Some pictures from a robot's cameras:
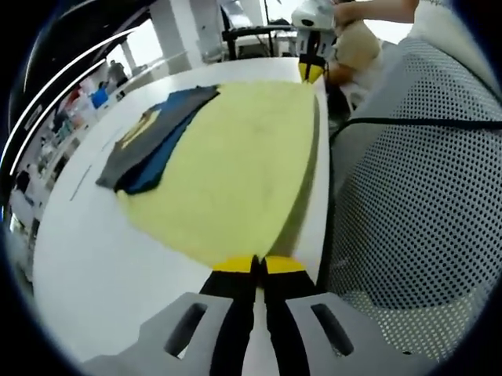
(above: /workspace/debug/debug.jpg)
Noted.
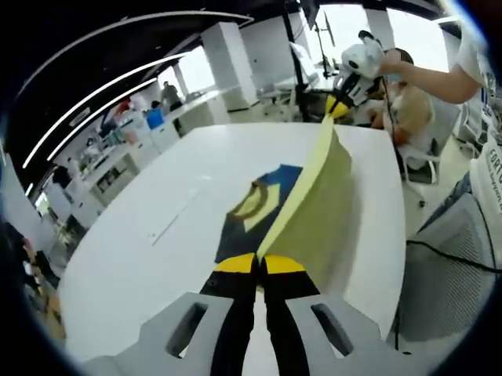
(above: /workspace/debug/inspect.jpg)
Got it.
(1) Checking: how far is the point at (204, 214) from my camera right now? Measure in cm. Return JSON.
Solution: {"estimate_cm": 42.6}
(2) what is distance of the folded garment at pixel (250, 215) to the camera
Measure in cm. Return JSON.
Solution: {"estimate_cm": 37.9}
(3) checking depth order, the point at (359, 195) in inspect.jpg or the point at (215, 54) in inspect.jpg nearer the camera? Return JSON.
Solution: {"estimate": "point at (359, 195) in inspect.jpg"}
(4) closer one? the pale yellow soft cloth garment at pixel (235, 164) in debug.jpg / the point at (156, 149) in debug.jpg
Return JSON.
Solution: {"estimate": "pale yellow soft cloth garment at pixel (235, 164) in debug.jpg"}
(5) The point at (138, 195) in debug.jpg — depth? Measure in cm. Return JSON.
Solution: {"estimate_cm": 17.8}
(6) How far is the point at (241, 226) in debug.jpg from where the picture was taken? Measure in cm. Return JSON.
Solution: {"estimate_cm": 14.0}
